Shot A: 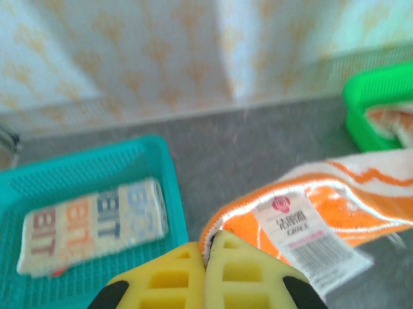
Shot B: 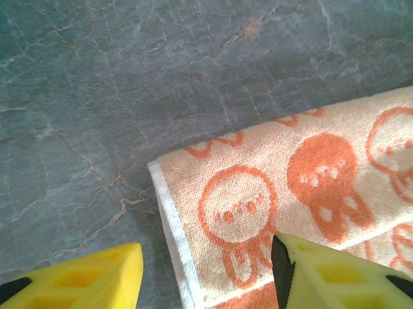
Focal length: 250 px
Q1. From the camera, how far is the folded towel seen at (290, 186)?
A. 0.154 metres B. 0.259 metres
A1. A

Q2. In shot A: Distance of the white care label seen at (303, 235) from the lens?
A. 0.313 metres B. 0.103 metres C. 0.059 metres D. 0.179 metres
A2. B

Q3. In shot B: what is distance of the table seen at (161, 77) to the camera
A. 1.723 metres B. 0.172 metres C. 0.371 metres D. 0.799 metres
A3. B

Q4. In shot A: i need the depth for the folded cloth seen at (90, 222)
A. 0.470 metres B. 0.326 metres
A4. A

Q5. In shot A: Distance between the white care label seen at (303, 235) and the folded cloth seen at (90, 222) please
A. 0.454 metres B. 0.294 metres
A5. A

